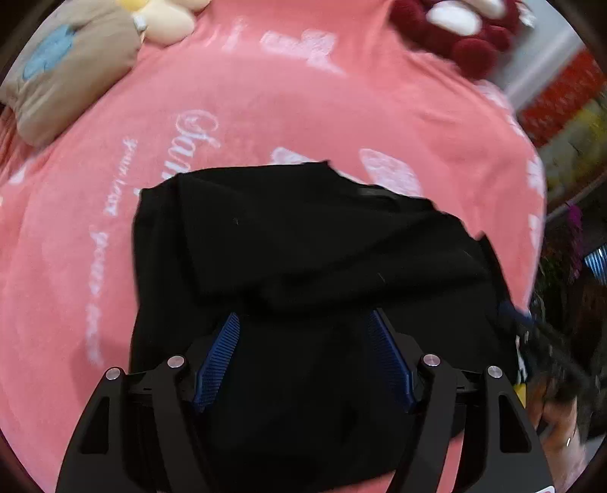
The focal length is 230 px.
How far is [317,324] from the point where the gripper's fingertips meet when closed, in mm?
19

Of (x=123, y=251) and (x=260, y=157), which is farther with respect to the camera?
(x=260, y=157)

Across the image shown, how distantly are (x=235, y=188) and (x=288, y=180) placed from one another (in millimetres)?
43

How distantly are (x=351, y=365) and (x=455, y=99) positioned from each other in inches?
26.62

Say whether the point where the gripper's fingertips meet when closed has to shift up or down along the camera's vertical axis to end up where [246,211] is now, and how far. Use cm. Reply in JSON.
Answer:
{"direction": "up", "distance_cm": 6.3}

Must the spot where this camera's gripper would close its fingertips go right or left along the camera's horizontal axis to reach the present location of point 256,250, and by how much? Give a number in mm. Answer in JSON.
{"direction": "left", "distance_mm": 29}

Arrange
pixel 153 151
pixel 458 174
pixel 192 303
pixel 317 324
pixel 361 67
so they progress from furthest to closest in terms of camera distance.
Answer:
pixel 361 67 > pixel 458 174 > pixel 153 151 > pixel 317 324 > pixel 192 303

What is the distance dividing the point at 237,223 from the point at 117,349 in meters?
0.115

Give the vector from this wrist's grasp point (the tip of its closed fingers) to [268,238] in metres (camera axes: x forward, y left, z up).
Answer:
(0.013, 0.022, 0.045)

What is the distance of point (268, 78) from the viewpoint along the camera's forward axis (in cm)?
28.5

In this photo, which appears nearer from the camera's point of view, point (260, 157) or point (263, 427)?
point (263, 427)

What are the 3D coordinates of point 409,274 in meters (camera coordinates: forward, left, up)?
(0.171, -0.082, -0.016)

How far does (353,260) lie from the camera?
0.164m

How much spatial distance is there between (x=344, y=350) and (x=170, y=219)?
144 mm

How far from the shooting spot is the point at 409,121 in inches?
18.10

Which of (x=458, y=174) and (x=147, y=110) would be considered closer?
(x=147, y=110)

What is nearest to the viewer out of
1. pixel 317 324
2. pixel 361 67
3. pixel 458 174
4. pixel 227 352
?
pixel 227 352

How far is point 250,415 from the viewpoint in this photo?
0.344 feet

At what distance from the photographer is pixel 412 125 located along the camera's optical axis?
0.452 metres

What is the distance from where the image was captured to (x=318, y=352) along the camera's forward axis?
136mm

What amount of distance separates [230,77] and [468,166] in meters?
0.503

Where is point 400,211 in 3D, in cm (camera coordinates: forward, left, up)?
(21.5, -9.4, 4.3)

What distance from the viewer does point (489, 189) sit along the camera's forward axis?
15.43 inches

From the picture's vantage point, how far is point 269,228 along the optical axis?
5.80 inches

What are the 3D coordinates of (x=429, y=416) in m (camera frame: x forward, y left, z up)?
(0.047, -0.034, -0.045)

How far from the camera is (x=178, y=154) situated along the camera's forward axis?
172 mm

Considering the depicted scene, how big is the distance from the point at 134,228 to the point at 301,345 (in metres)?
0.136
